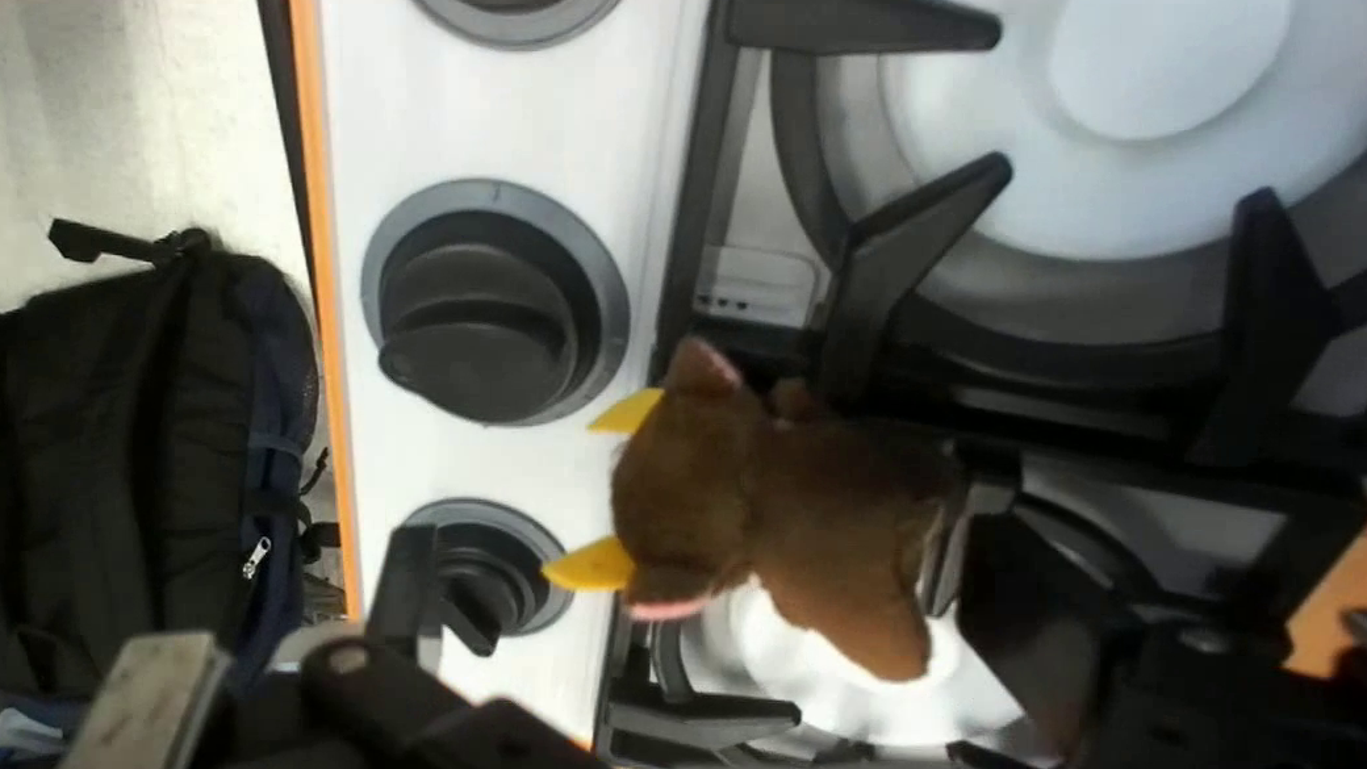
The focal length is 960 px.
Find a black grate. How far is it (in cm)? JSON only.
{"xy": [904, 255], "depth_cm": 15.9}
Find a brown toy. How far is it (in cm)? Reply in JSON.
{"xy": [828, 522], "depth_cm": 15.9}
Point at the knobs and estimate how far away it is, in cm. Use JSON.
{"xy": [489, 324], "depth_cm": 18.1}
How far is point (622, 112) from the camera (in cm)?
17.0
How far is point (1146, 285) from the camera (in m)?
0.17
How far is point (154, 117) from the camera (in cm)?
78.9
